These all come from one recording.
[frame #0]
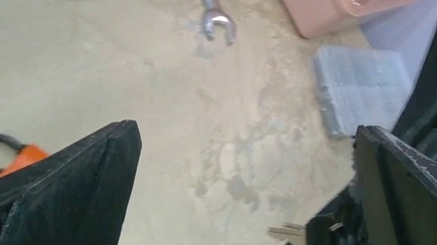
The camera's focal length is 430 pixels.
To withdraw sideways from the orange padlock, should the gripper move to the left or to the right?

right

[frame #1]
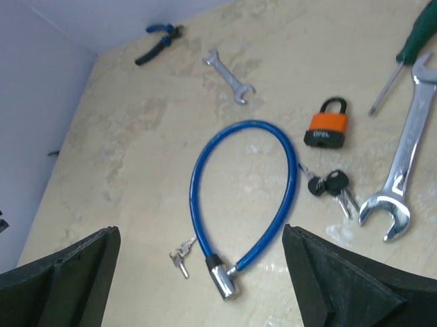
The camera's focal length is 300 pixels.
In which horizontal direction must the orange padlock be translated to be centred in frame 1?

left

